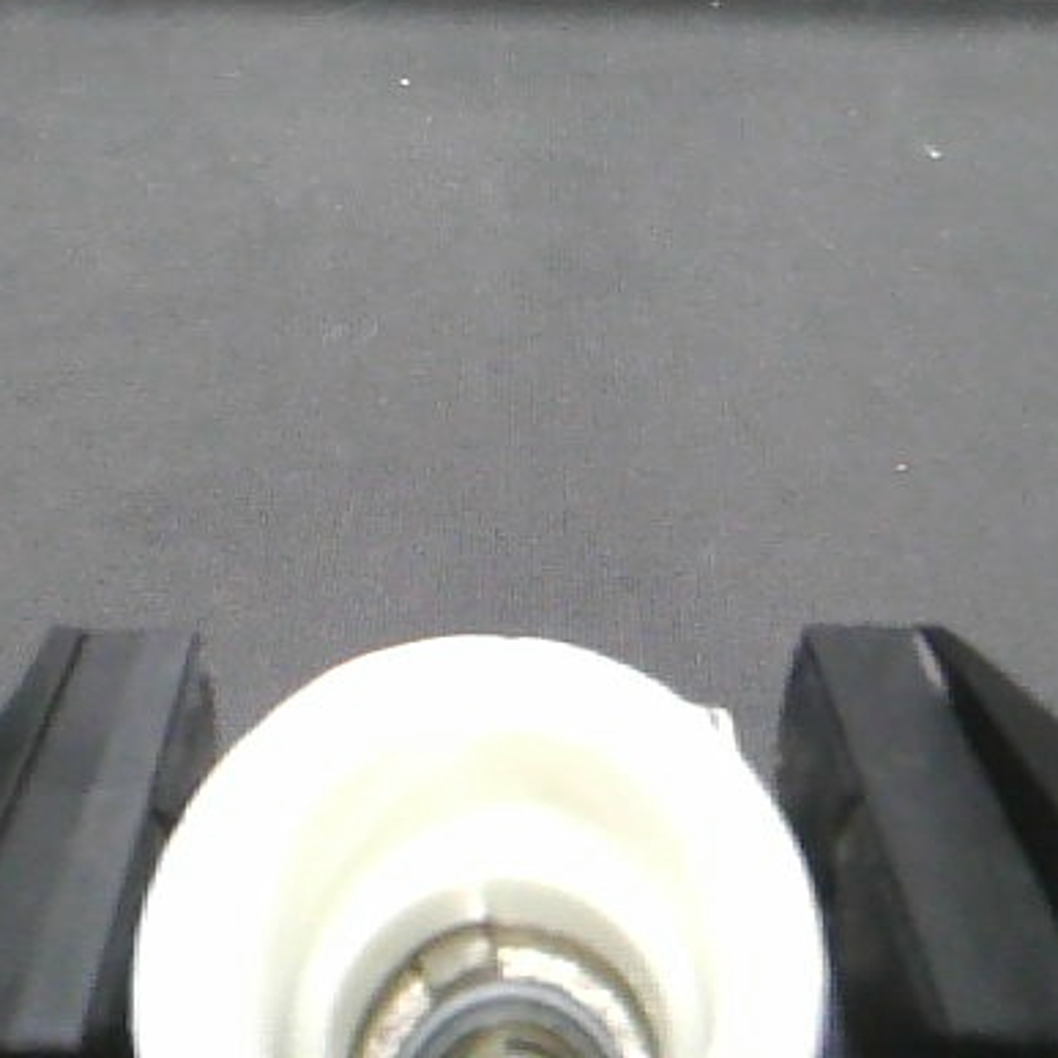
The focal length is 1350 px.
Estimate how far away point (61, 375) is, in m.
0.64
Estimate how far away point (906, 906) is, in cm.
7.9
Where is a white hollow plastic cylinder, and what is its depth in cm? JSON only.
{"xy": [446, 785], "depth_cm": 10.2}
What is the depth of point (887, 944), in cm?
7.9
